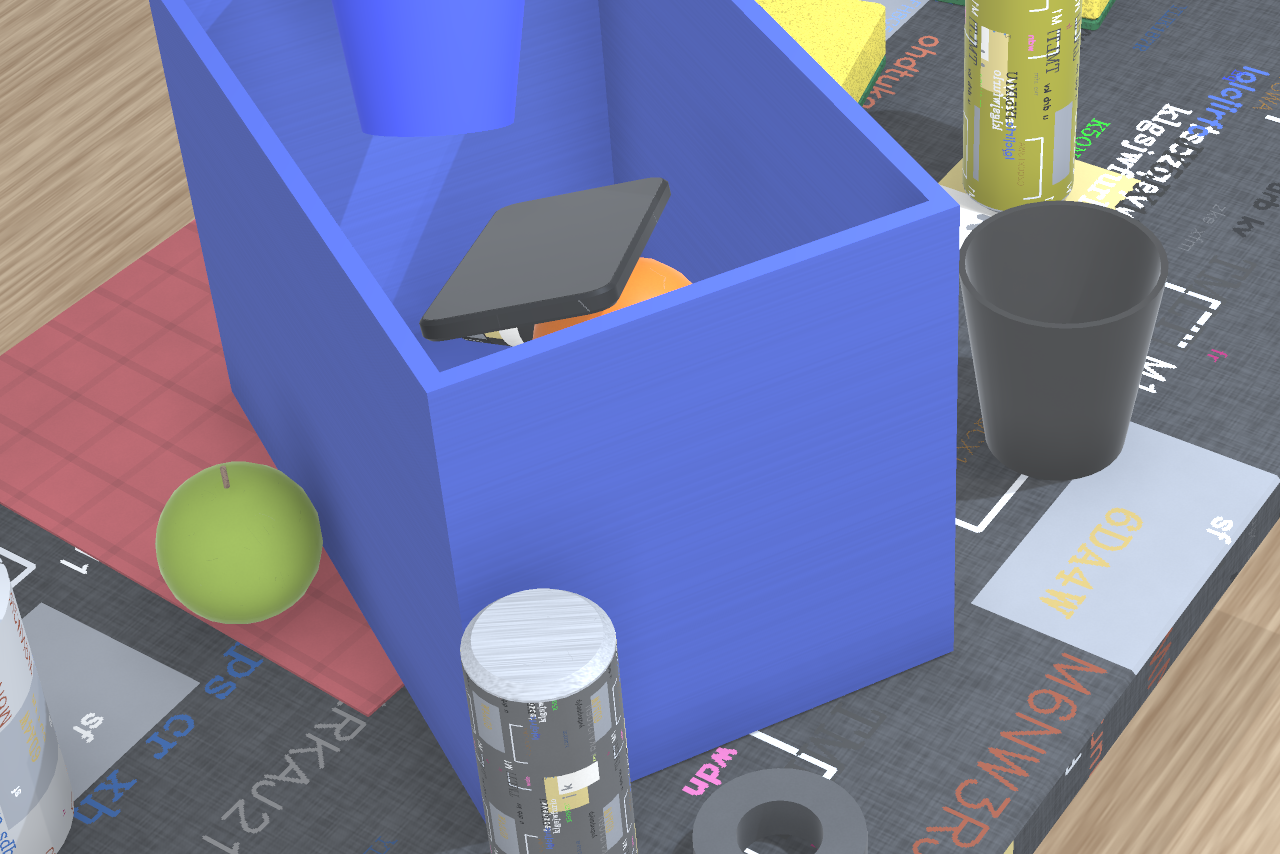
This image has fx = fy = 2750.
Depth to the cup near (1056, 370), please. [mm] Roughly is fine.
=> 1117 millimetres
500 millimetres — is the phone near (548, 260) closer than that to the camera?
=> No
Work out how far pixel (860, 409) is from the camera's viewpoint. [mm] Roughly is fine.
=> 989 millimetres
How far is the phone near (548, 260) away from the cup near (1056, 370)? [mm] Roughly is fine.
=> 223 millimetres
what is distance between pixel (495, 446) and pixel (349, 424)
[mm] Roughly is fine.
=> 122 millimetres
